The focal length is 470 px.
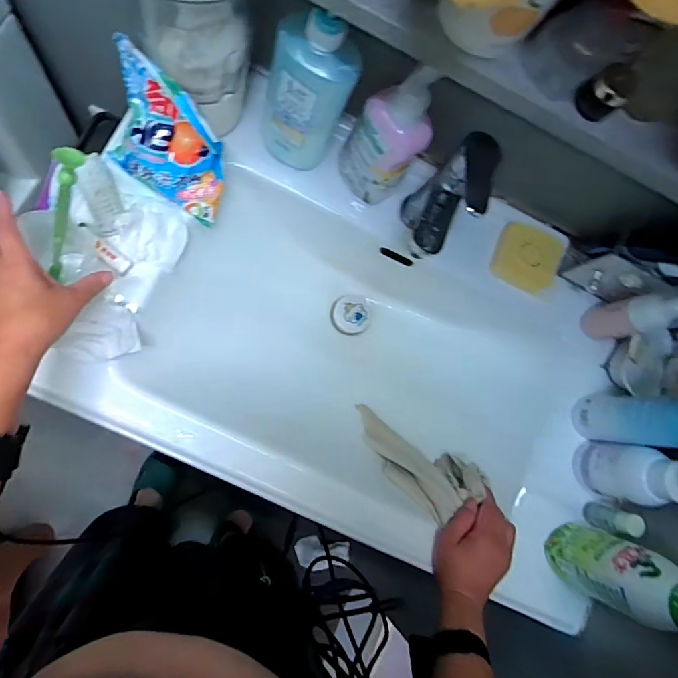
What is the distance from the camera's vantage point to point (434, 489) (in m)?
0.630

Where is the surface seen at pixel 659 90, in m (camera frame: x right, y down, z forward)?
(0.236, -0.186, 0.369)

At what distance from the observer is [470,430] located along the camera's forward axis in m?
0.734

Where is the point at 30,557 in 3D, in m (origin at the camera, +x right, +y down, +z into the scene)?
(-0.687, 0.484, 0.991)

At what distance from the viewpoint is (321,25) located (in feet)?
1.375

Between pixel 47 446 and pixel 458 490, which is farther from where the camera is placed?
pixel 47 446

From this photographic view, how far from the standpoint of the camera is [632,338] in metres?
0.657

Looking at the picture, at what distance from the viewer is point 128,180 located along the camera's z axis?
55.8cm

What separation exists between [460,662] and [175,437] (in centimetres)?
37.7

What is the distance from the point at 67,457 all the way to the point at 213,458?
0.850 m

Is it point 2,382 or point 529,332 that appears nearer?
point 2,382

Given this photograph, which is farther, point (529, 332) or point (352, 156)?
point (529, 332)

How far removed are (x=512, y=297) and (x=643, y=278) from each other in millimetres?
155

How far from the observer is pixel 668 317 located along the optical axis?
23.28 inches

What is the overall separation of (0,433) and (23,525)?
0.994 metres

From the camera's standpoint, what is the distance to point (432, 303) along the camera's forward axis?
75.0 centimetres

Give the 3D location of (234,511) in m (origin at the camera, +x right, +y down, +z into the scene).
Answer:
(-0.287, 0.465, 1.256)

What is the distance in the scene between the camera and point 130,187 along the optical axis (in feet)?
1.834

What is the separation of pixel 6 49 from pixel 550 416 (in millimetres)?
991

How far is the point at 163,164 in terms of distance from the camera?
534 mm

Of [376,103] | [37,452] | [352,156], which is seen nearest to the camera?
[376,103]

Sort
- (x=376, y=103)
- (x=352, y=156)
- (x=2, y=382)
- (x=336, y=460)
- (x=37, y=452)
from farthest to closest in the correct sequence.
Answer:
1. (x=37, y=452)
2. (x=336, y=460)
3. (x=352, y=156)
4. (x=376, y=103)
5. (x=2, y=382)

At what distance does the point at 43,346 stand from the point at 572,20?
47.7 centimetres
